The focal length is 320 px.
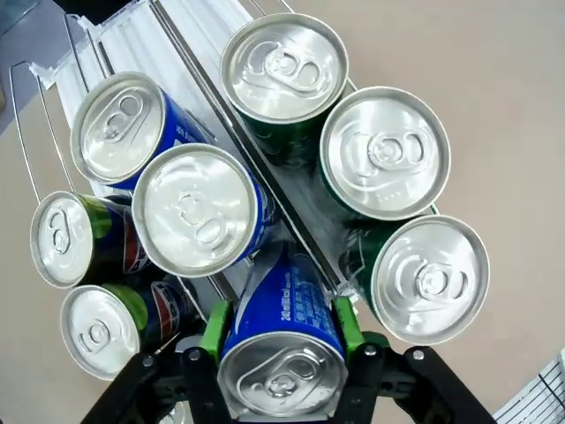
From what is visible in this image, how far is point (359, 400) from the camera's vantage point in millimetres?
79

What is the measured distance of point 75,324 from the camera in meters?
0.14

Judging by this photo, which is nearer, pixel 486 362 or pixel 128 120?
pixel 128 120

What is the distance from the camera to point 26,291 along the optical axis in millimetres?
273

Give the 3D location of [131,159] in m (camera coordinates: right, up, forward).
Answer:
(-0.064, 0.023, 0.121)

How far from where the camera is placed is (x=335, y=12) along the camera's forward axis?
26.1cm

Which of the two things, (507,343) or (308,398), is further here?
(507,343)

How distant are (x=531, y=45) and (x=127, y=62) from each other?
0.45 m

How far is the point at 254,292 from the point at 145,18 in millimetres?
301

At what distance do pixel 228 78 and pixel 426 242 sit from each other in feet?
0.34

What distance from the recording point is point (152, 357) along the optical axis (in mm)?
98

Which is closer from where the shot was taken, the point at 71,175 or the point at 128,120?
the point at 128,120

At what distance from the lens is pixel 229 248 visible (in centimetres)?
11.4

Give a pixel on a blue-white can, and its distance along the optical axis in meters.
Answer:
(282, 353), 0.101 meters

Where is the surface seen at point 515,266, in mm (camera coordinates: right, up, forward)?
(223, -50, 247)

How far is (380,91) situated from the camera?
113 millimetres

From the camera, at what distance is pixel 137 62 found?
0.26 m
